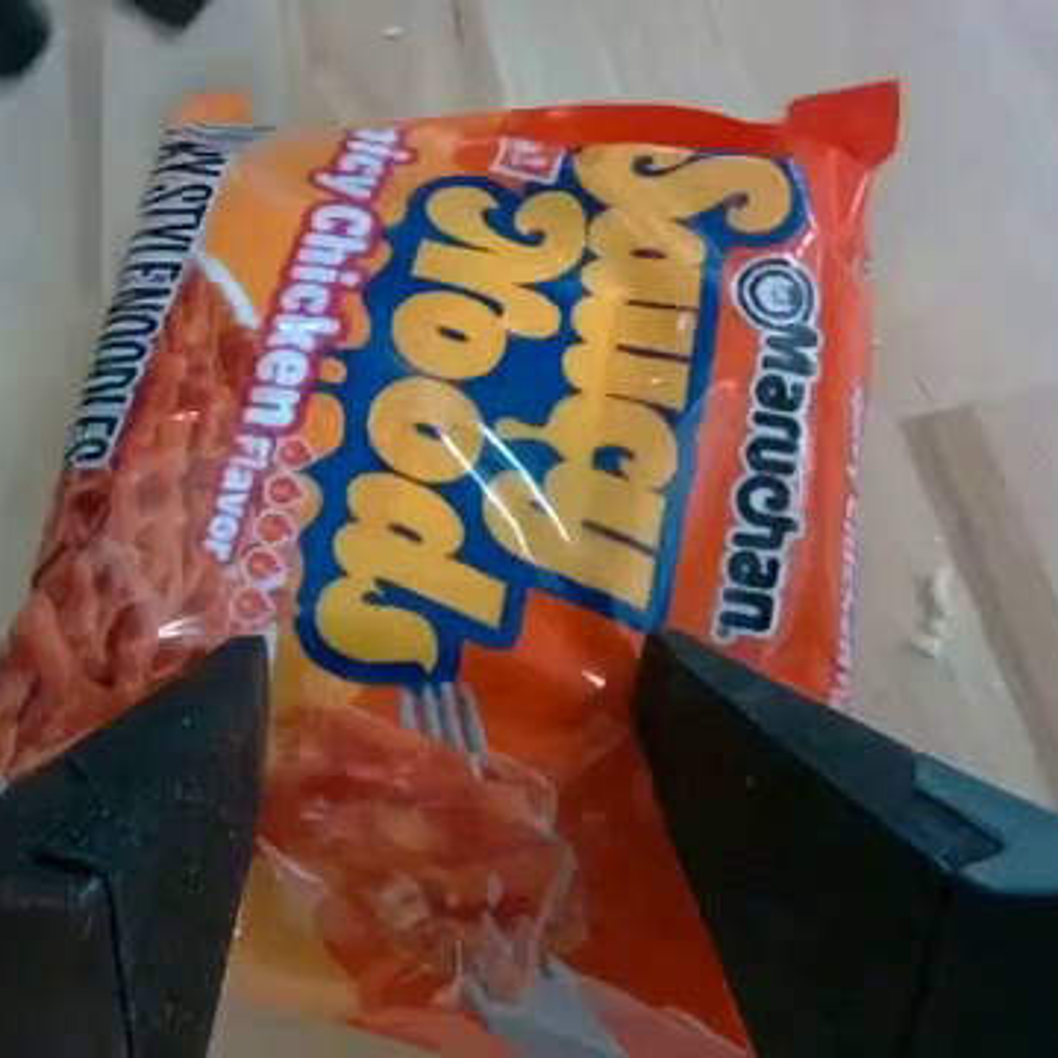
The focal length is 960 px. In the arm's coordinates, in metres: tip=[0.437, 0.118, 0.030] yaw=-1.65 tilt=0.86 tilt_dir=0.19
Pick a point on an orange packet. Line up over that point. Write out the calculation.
Orange packet: at (454, 559)
Where the gripper would land: (482, 691)
Offset right in the picture ≈ -0.002 m
Offset up in the picture ≈ 0.016 m
Picture right, in the arm's axes = (cos(yaw), sin(yaw)) = (cos(-1.65), sin(-1.65)) = (-0.079, -0.997)
Picture up, in the arm's axes = (-sin(yaw), cos(yaw)) = (0.997, -0.079)
Move = offset right × picture right + offset up × picture up = -0.002 × (-0.079, -0.997) + 0.016 × (0.997, -0.079) = (0.016, 0.001) m
New position = tip + move = (0.437, 0.118) + (0.016, 0.001) = (0.453, 0.119) m
Distance to move = √(0.016² + 0.001²) = 0.016 m
Lined up to begin with (within 0.02 m)? 0.016 < 0.02, so yes
